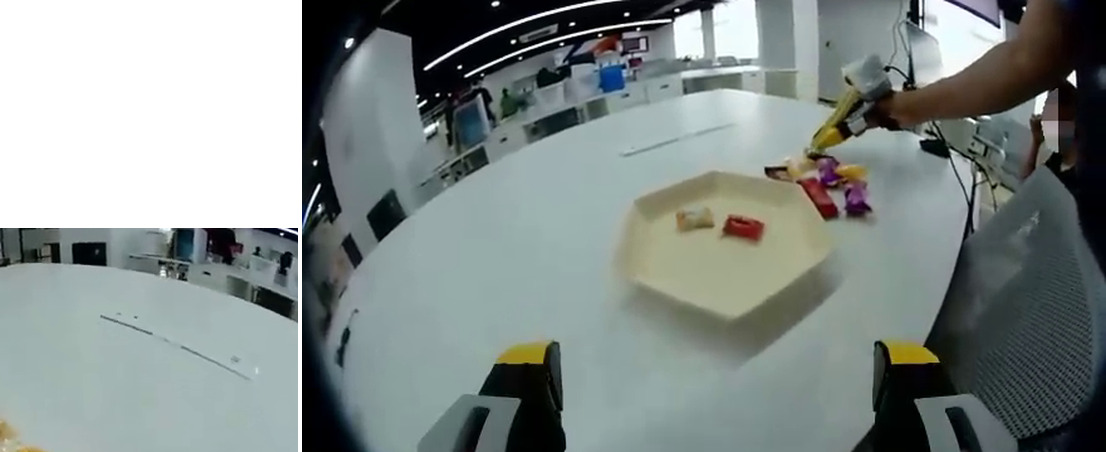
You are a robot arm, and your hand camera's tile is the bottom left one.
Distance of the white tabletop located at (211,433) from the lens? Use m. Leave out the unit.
0.200
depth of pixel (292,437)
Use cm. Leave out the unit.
21.0
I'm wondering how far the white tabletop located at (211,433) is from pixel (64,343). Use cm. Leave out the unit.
23.8
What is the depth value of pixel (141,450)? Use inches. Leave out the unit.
6.7
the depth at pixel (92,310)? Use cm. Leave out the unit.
48.4
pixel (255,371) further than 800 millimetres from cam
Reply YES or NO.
NO
